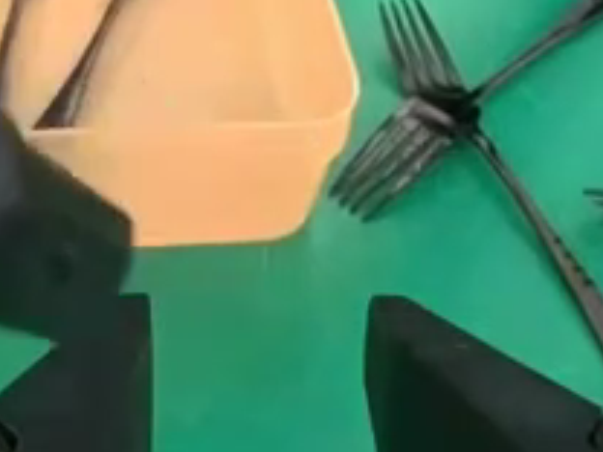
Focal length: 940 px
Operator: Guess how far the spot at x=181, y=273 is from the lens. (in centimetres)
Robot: 32.5
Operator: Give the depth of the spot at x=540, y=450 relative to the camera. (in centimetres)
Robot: 7.3
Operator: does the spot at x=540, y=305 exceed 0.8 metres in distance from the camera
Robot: no
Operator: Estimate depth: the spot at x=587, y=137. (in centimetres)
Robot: 39.3
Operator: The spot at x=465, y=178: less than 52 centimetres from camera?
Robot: yes
